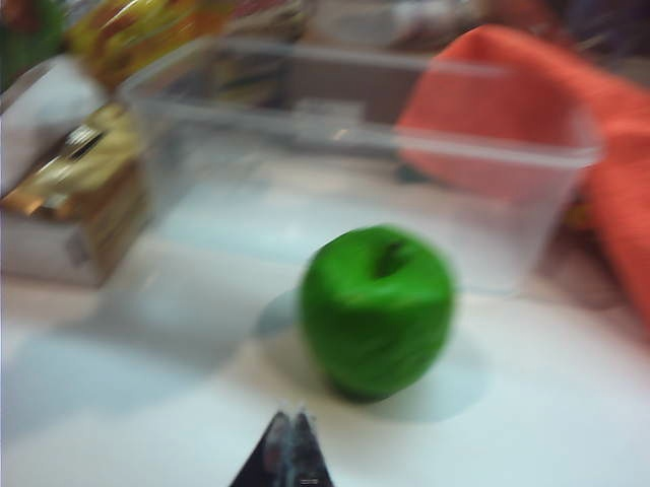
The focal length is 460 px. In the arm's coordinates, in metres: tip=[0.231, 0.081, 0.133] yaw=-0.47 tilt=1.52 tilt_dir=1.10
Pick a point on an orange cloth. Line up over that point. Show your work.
Orange cloth: pixel (616, 183)
Where the gripper would land: below the picture
Gap right in the picture ≈ 0.175 m
Gap up in the picture ≈ 0.192 m
Picture right, in the arm's axes = (cos(yaw), sin(yaw)) = (cos(-0.47), sin(-0.47)) = (0.892, -0.453)
Picture up, in the arm's axes = (-sin(yaw), cos(yaw)) = (0.453, 0.892)
Move = gap right * picture right + gap up * picture up = 0.175 * (0.892, -0.453) + 0.192 * (0.453, 0.892) = (0.243, 0.092) m
Target = tip + move = (0.231, 0.081) + (0.243, 0.092) = (0.474, 0.173) m
Length of the move = sqrt(0.243^2 + 0.092^2) = 0.260 m
Already lined up (within 0.02 m)? 0.260 >= 0.02, so no
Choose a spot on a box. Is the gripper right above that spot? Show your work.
Box: pixel (265, 177)
Where the gripper would land: below the picture
Gap right in the picture ≈ -0.038 m
Gap up in the picture ≈ 0.211 m
Picture right, in the arm's axes = (cos(yaw), sin(yaw)) = (cos(-0.47), sin(-0.47)) = (0.892, -0.453)
Picture up, in the arm's axes = (-sin(yaw), cos(yaw)) = (0.453, 0.892)
Move = gap right * picture right + gap up * picture up = -0.038 * (0.892, -0.453) + 0.211 * (0.453, 0.892) = (0.062, 0.205) m
Target = tip + move = (0.231, 0.081) + (0.062, 0.205) = (0.293, 0.286) m
Length of the move = sqrt(0.062^2 + 0.205^2) = 0.214 m
Lined up (within 0.02 m)? 0.214 >= 0.02, so no
